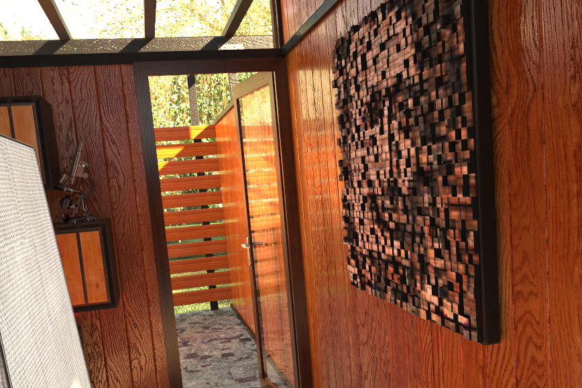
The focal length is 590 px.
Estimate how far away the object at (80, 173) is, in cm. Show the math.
Edge pixels: (79, 141), (85, 222)
Real size ≈ 35.8 cm
Size in the image = √((85 − 79)² + (222 − 141)²) = 81 px
Distance from the camera = focal length × real size / size in the image = 590 × 35.8 / 81 = 260.8 cm
